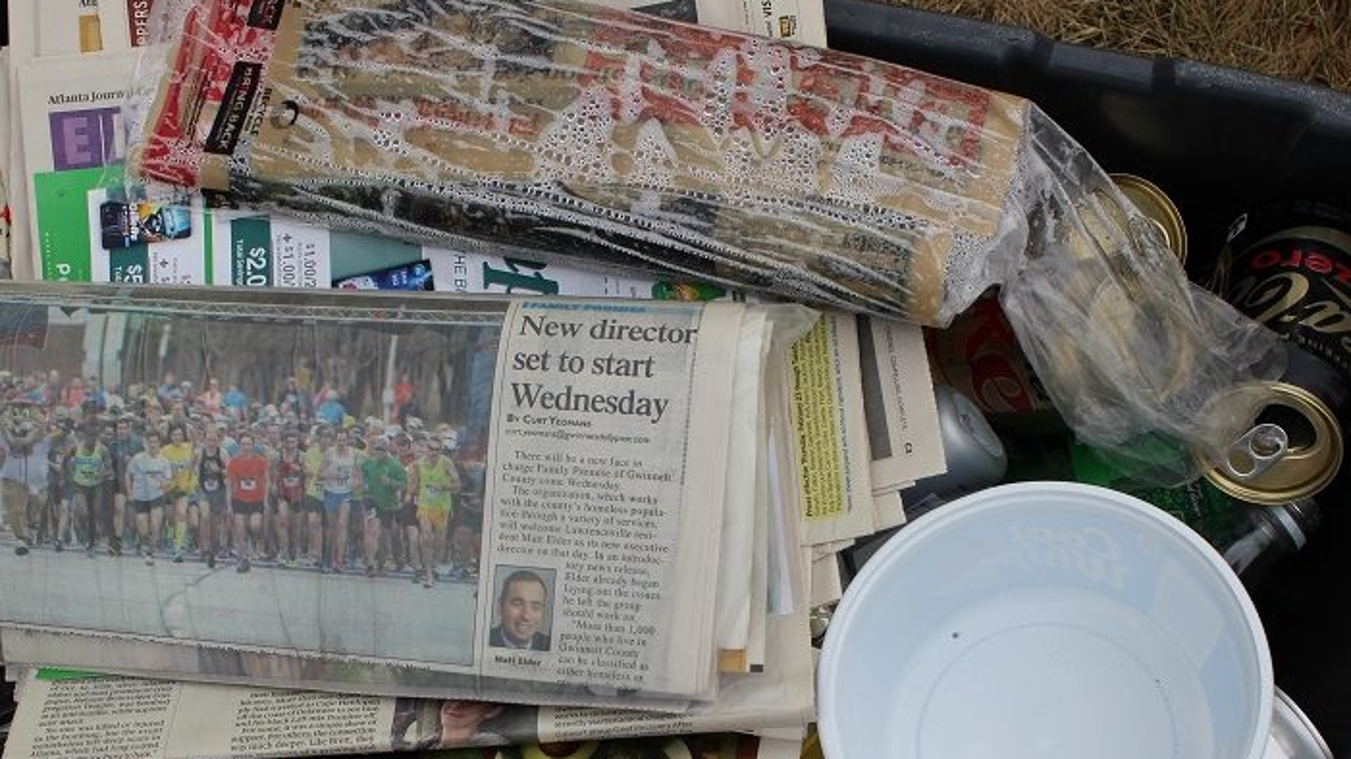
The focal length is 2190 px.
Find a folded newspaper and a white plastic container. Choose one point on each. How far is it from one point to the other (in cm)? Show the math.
Folded newspaper: pixel (291, 476), depth ≈ 62.9 cm
White plastic container: pixel (1045, 694), depth ≈ 65.4 cm
Gap across the image ≈ 23.1 cm
Depth gap = 65.4 - 62.9 = 2.5 cm
Total distance = √(gap across the image² + depth gap²) = √(23.1² + 2.5²) = 23.2 cm
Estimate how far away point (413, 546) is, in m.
0.625
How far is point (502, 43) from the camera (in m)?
0.640
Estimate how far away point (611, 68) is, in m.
0.635
